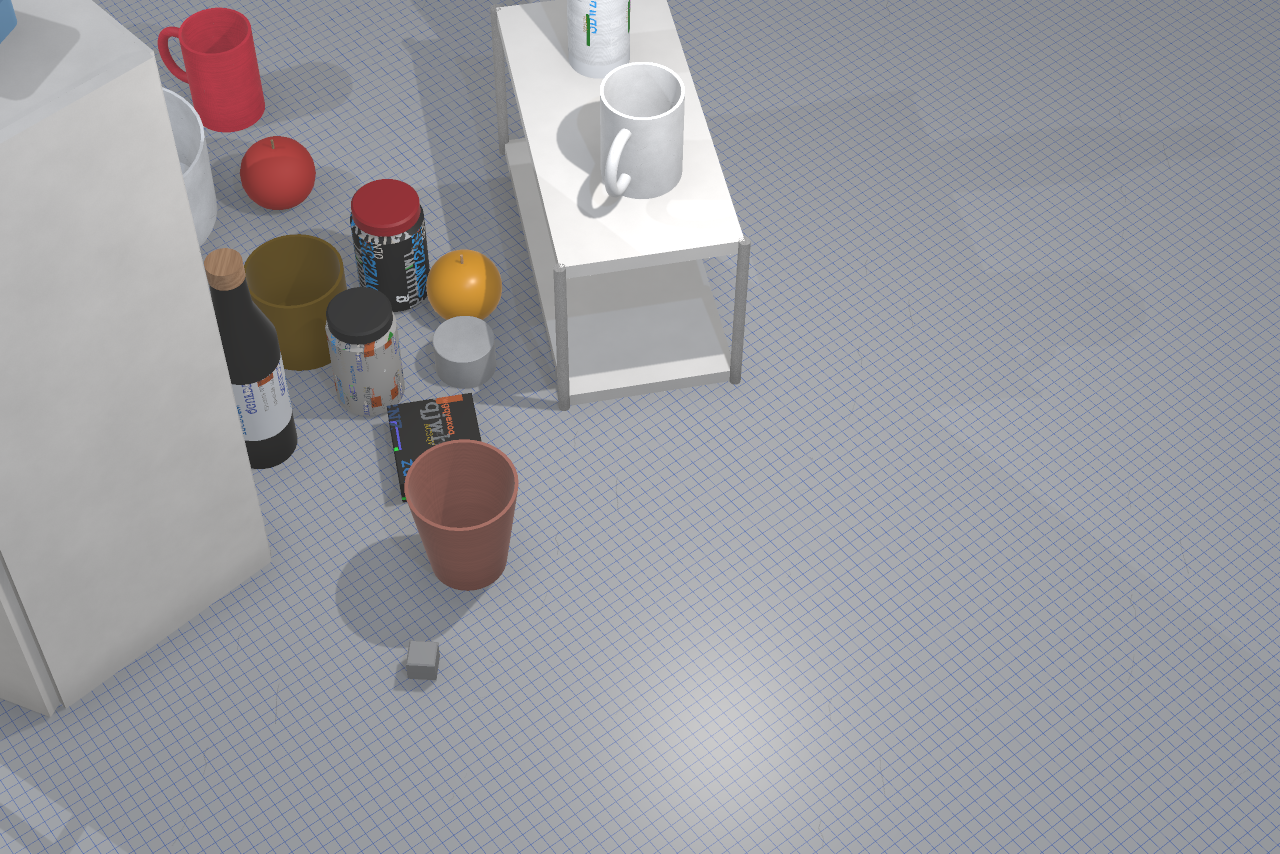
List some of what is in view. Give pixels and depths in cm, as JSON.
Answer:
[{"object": "cup", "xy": [463, 500], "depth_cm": 171.4}]

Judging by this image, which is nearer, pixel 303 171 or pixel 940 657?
pixel 940 657

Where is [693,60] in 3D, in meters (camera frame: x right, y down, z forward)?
(0.055, -0.376, 2.109)

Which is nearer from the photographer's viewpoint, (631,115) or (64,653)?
(64,653)

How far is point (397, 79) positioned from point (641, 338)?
43.5 centimetres

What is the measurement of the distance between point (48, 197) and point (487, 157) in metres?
0.772

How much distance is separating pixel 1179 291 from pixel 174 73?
3.285 feet

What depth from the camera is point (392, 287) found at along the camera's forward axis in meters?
1.860

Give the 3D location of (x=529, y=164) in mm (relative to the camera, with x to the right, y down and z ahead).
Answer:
(-107, -255, 1993)

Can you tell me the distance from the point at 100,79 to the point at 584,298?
684mm

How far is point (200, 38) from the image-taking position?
6.623ft

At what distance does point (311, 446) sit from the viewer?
179.6 centimetres

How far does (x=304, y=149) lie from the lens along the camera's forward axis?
1948 millimetres

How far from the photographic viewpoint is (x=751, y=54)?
2116 millimetres

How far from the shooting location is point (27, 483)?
143.7cm

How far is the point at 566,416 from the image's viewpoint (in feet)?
5.968

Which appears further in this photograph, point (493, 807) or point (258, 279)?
point (258, 279)

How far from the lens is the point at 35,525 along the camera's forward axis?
147.0 cm
